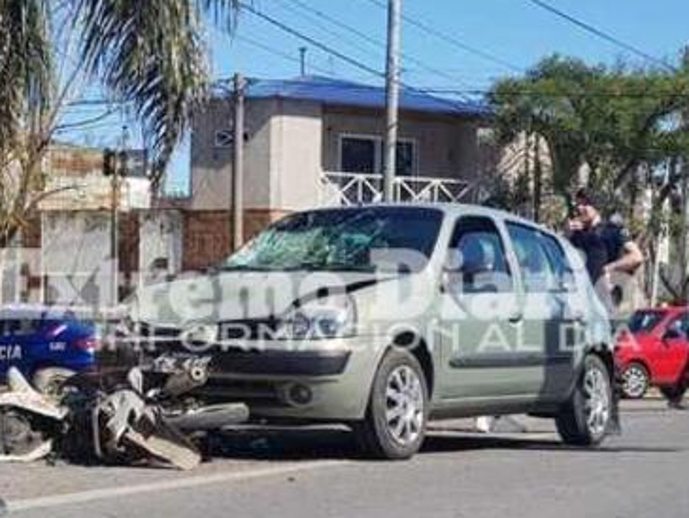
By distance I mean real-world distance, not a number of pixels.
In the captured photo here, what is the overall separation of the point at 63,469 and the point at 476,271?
332cm

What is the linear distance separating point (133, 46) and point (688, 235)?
112ft

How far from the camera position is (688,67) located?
137ft

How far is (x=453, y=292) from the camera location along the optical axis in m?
10.8

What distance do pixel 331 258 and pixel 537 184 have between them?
31.2m

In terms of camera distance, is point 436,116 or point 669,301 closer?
point 436,116

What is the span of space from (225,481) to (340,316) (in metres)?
1.33

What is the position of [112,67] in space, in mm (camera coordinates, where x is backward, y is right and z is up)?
(-11436, -1720, 1418)

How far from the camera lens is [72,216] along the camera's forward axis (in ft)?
140

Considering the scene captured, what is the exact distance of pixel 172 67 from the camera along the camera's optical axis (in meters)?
11.3

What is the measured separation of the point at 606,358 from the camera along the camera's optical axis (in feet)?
41.6

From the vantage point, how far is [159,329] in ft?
33.3

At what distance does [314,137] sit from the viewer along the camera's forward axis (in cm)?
4025

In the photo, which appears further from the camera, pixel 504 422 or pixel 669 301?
pixel 669 301

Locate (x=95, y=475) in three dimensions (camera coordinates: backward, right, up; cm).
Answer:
(-936, -152, -132)

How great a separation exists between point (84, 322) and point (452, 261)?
11801mm

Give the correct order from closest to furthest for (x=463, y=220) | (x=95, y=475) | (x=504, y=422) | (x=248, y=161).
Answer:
(x=95, y=475) < (x=463, y=220) < (x=504, y=422) < (x=248, y=161)

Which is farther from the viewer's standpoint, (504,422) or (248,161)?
(248,161)

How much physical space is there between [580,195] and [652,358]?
10.8 metres

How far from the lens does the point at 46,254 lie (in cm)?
4285

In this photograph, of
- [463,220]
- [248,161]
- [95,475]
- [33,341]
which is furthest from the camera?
[248,161]

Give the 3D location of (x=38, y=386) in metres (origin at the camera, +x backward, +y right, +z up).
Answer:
(-20.44, -4.07, -1.70)

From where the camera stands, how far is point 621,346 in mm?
25399
